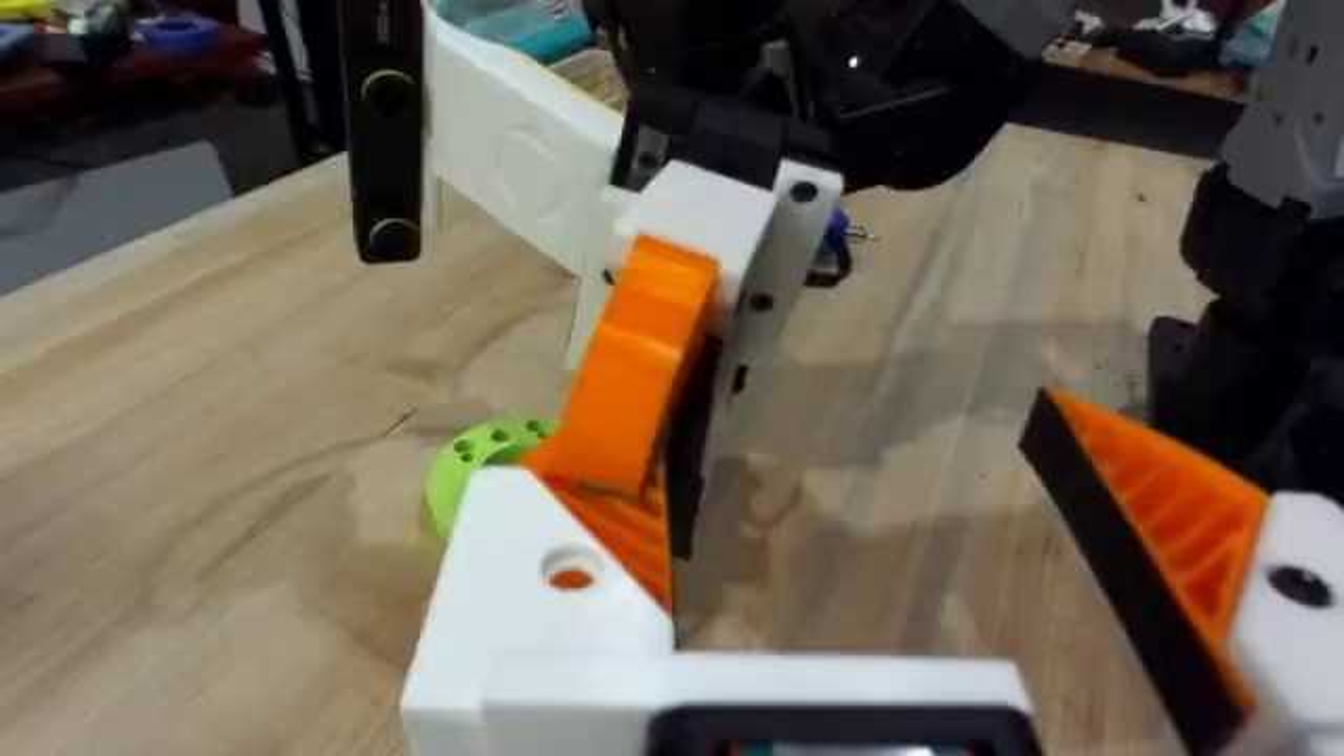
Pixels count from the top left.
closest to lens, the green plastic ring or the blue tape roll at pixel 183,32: the green plastic ring
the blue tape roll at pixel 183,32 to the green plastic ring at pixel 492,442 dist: 1.45m
